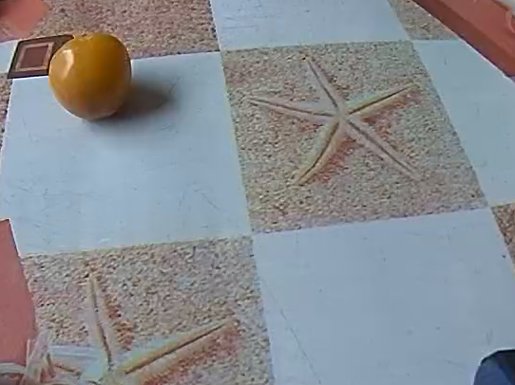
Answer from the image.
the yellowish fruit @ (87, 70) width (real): 2 centimetres
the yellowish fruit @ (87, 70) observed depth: 14 centimetres
